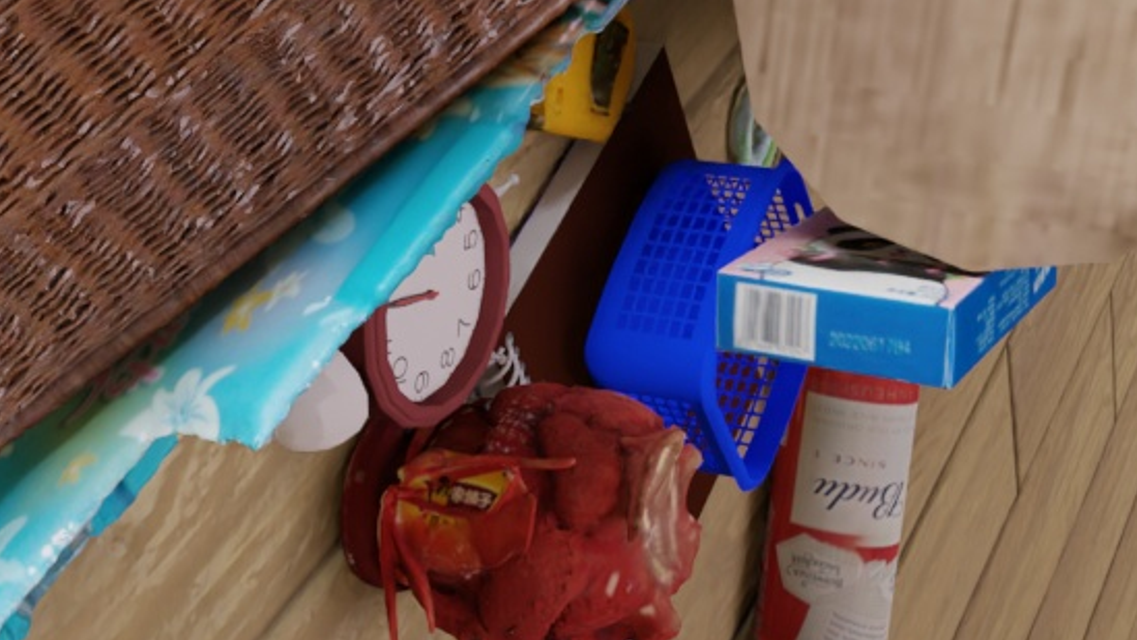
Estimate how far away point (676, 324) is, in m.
0.716
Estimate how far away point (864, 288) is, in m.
0.700
